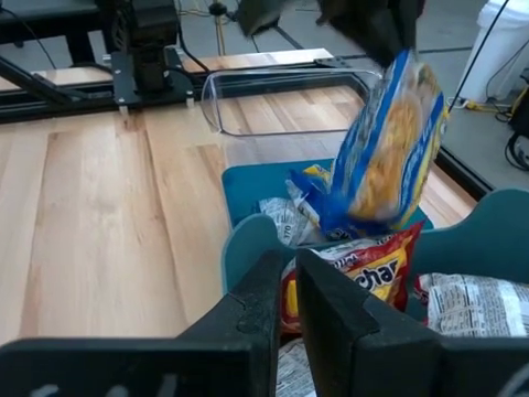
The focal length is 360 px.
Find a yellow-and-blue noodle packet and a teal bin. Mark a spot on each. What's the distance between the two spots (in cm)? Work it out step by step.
Yellow-and-blue noodle packet: at (359, 199), depth: about 28.3 cm
Teal bin: at (520, 236), depth: about 29.4 cm
Gap across the image: about 14.1 cm
Depth gap = 29.4 - 28.3 = 1.1 cm
Total distance = sqrt(gap across the image^2 + depth gap^2) = sqrt(14.1^2 + 1.1^2) = 14.1 cm
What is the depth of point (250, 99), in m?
0.626
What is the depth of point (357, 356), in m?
0.060
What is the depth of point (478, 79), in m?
2.321
